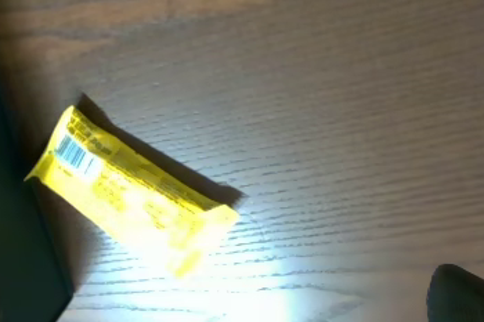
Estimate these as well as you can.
Let me know whether the yellow packet located at (x=155, y=214) exceeds 2 cm in width. Write 1 for yes and 0 for no. 1
How far does the camera sit from the yellow packet located at (x=155, y=214) in centimetres? Round it. Digits only. 26
Before I go further, how long is the yellow packet located at (x=155, y=214) in centimetres? Round it. Digits only. 11
